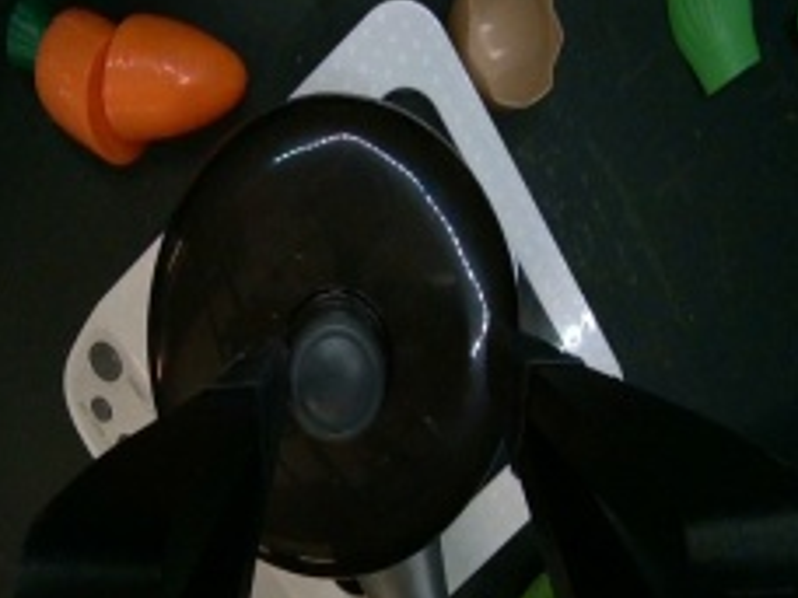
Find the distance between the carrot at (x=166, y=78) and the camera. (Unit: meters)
Roughly 0.209 meters.

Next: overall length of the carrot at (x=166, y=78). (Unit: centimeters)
5.2 centimeters.

